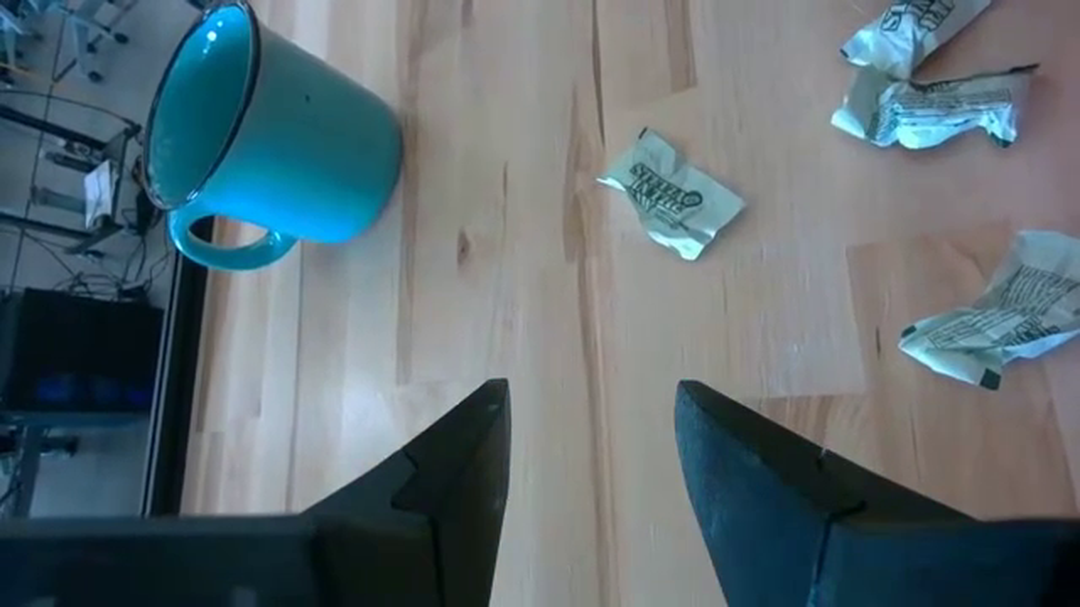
- If the camera image is displayed rotated a half-turn, which side, left or right, would the teal cup be on relative to the crinkled packet @ (684, 203)?
- Right
- To narrow the gap between the teal cup and the crinkled packet @ (684, 203) by nudging only the crinkled packet @ (684, 203), which side of the crinkled packet @ (684, 203) do you touch, right or left, in the camera's view?
- Right
